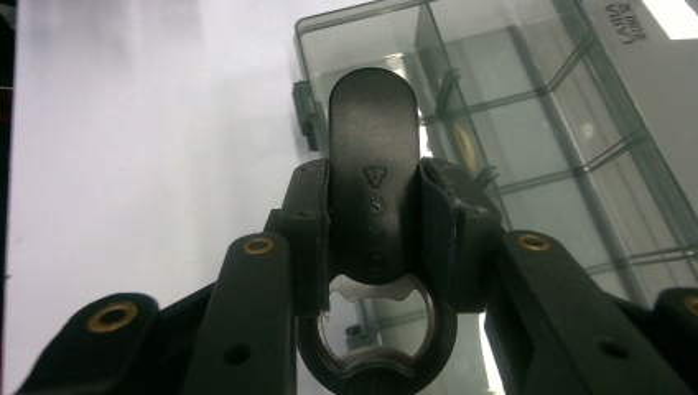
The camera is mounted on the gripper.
### Give a pixel on the box, and its distance along the optical axis in cm.
(534, 124), 19.5 cm

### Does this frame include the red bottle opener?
no

### black bottle opener visible?
yes

